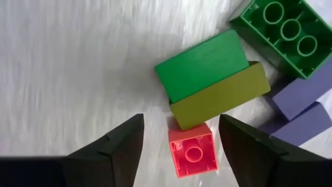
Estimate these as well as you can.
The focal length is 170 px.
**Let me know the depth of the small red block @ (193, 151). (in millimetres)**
Around 125 millimetres.

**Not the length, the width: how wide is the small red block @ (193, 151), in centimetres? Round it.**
Around 3 centimetres.

